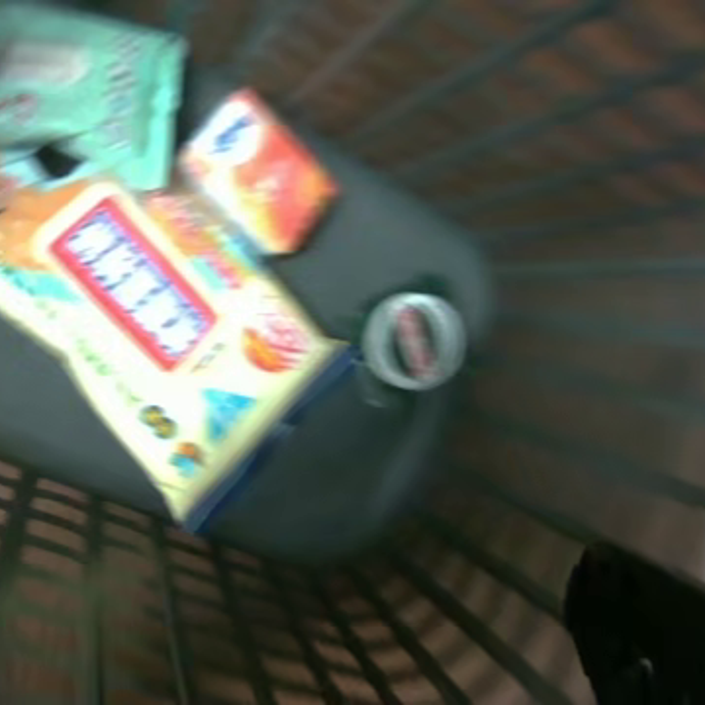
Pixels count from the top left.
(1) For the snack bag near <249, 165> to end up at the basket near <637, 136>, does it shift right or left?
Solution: Right
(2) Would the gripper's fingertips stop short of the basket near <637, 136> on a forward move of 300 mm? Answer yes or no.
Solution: No
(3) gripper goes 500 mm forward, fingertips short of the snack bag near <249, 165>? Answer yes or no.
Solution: No
